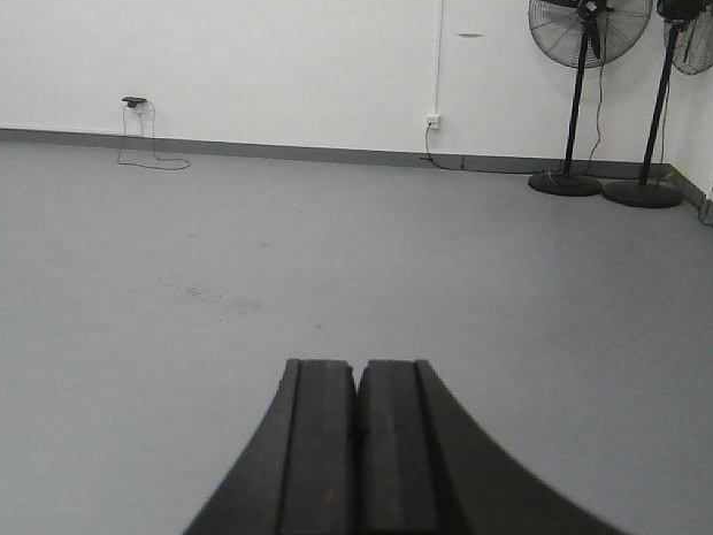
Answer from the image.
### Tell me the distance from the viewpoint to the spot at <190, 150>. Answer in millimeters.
3922 mm.

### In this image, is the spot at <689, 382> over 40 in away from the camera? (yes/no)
Yes.

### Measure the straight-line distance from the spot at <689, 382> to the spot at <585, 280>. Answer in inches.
25.2 in.

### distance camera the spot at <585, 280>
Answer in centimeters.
219.3 cm.

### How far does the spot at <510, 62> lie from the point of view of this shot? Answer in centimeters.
327.3 cm.

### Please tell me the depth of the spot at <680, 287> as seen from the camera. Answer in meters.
2.132 m.

